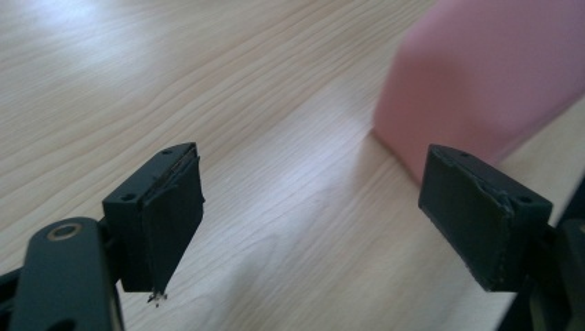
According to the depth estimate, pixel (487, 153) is 12.6cm from the camera.
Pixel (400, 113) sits 15.7cm from the camera.
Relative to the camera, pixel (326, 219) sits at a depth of 16.0cm.
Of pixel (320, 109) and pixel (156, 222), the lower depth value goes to pixel (156, 222).
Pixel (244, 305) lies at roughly 13.7cm from the camera.
